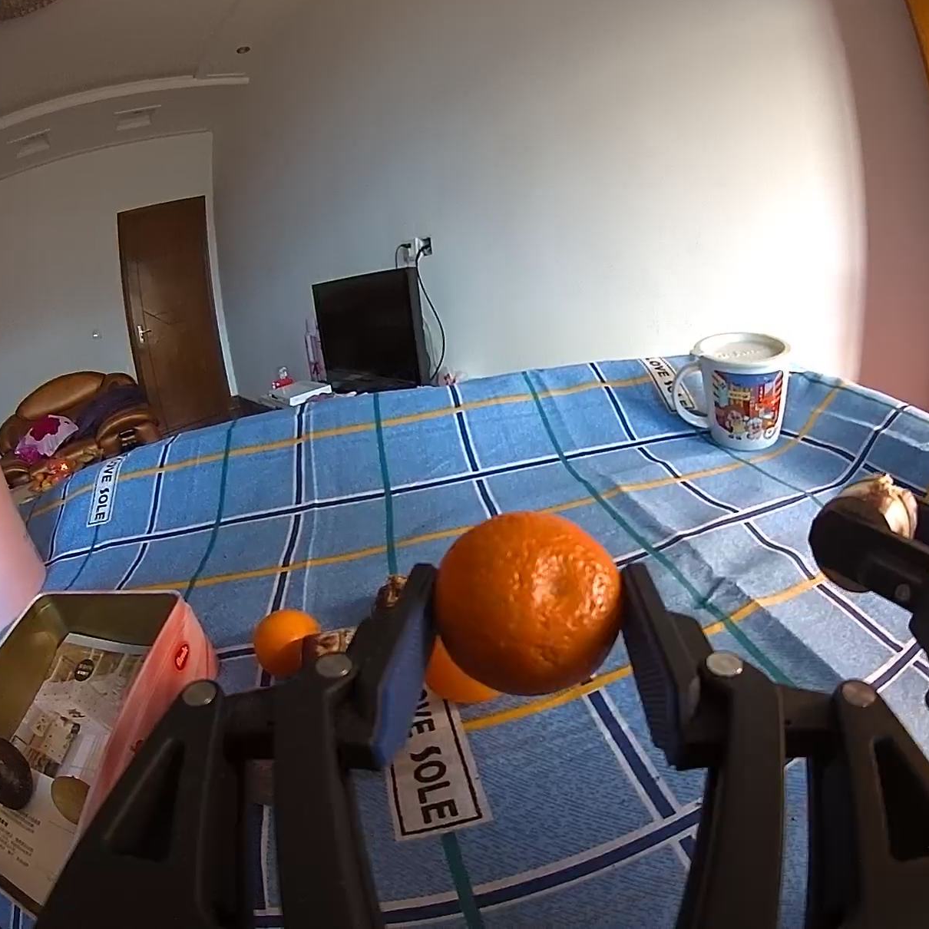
Operator: In the camera image, the printed mug is absent from which side of the orange located at (527, 590): left or right?
(1) right
(2) left
Robot: 2
Operator: To check whether a tray fits between them, you run a ruler from the orange located at (527, 590) toward the printed mug. Which way in the picture does it point, right or left?
(1) left
(2) right
Robot: 2
Operator: Which has less clearance from the photo's top edge, the orange located at (527, 590) or the printed mug?
(1) the printed mug
(2) the orange
Robot: 1
Operator: With one ping from a sonar on the camera, would it pick up the echo off the printed mug after the one off the orange located at (527, 590)?
(1) no
(2) yes
Robot: 2
